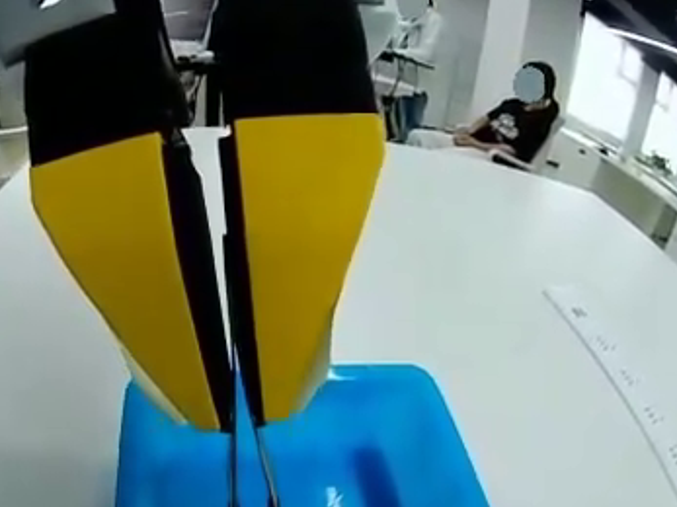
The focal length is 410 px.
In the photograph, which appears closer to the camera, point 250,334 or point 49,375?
point 250,334

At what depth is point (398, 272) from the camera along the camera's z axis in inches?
13.44

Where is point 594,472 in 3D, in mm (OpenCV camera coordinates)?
(168, 122, 196)

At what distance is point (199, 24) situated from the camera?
2.348 ft

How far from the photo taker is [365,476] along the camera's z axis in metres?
0.17

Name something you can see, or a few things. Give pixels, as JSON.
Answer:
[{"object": "thin tweezers", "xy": [264, 463]}]

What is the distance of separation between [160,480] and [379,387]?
0.330 ft

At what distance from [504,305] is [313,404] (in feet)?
0.77

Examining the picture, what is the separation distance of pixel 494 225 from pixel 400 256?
19.6cm

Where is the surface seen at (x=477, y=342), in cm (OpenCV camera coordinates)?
(10.1, 5.9, 28.2)

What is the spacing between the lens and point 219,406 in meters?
0.06

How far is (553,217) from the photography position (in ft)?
2.00

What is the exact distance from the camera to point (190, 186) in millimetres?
59

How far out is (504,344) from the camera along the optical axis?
288mm

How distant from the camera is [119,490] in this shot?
0.316 feet

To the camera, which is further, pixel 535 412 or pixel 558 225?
pixel 558 225

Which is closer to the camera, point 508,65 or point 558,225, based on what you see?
point 558,225
